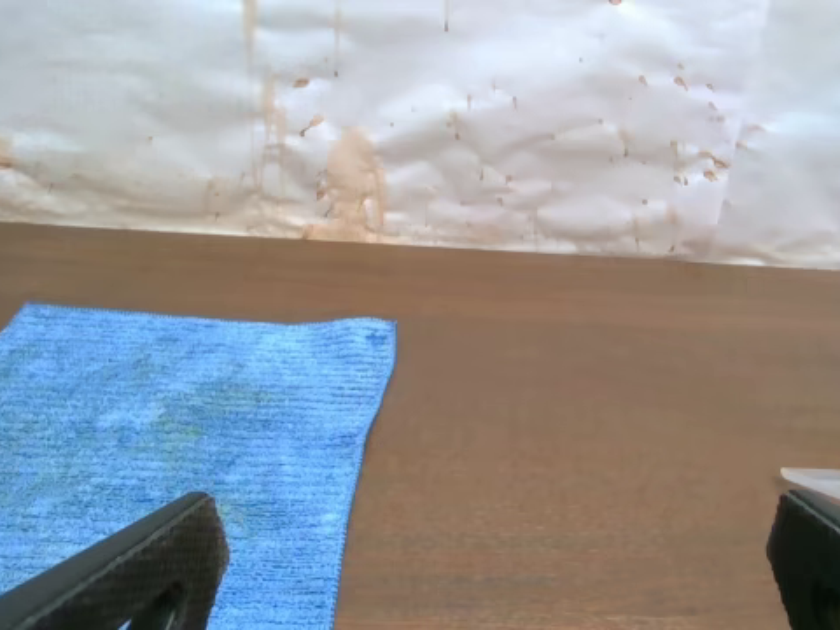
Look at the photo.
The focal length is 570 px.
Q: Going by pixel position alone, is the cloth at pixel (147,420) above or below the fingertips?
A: above
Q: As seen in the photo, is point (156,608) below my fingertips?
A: yes
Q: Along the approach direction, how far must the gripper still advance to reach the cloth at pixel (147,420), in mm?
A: 198 millimetres
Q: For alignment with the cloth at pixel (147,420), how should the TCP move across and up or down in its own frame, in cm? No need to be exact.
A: left by 22 centimetres / down by 14 centimetres
